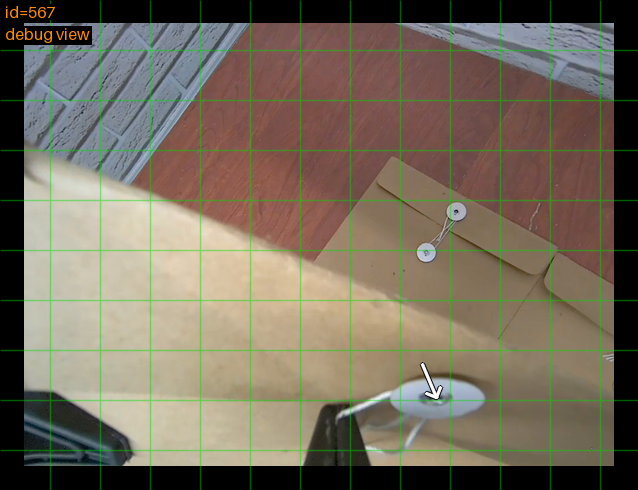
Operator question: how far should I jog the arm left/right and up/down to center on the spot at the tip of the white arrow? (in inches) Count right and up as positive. [1.1, 0.7]
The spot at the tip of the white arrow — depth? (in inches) 3.2
